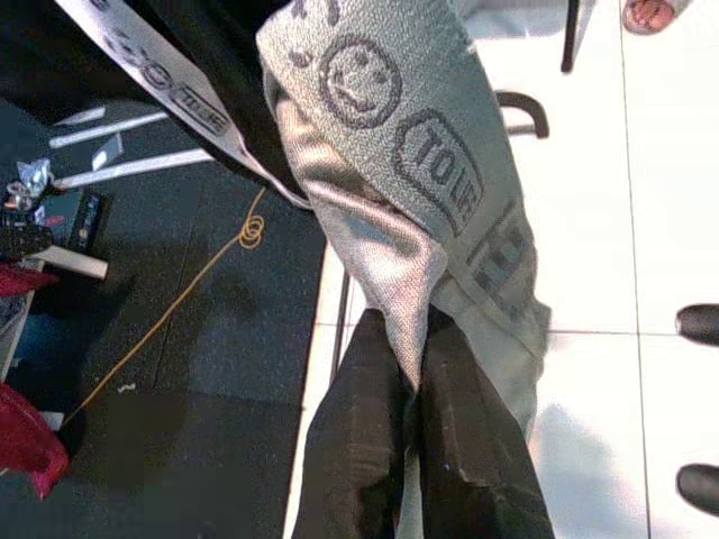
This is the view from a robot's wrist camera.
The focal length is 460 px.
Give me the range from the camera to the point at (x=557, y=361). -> Around 30.2 in.
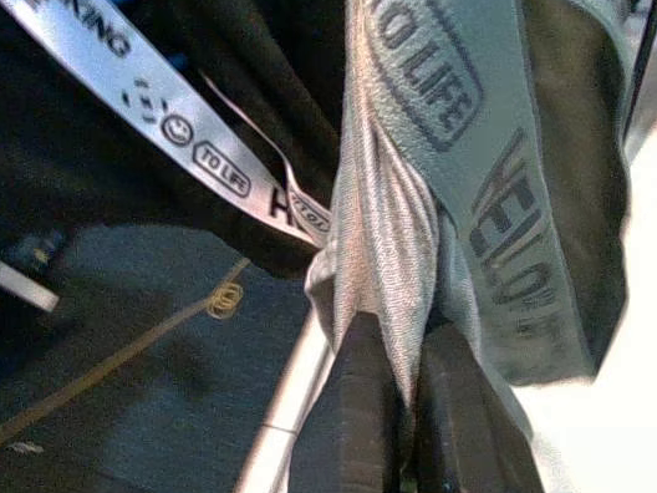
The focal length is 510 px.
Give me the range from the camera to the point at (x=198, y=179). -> Around 10.6 in.
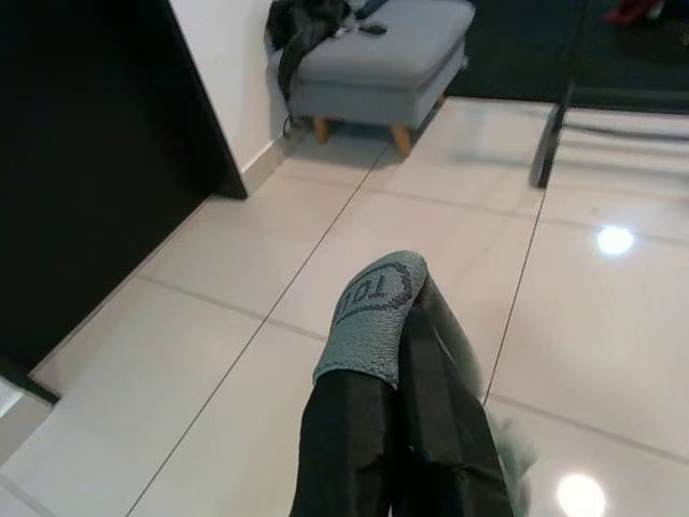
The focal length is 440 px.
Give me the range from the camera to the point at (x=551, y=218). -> Around 45.5 in.
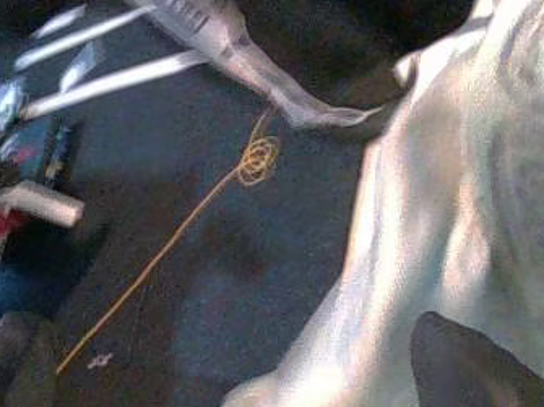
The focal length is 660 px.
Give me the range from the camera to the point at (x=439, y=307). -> Around 4.8 in.
